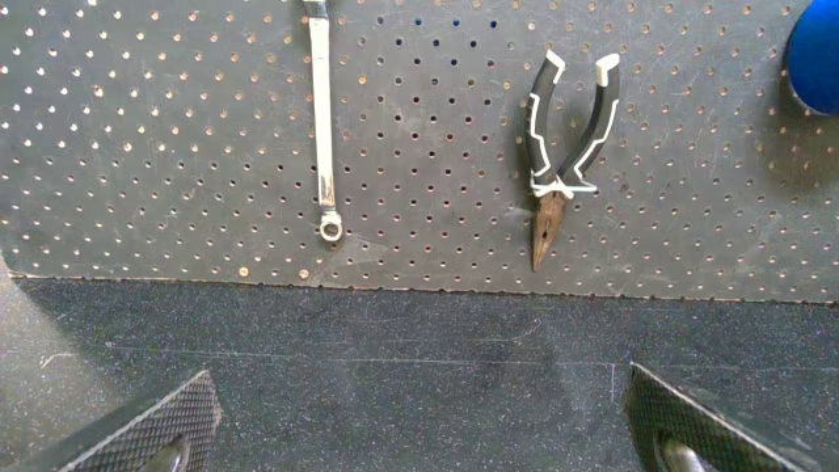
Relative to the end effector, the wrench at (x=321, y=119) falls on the left.
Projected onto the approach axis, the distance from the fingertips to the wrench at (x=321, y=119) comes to 24.0 centimeters.
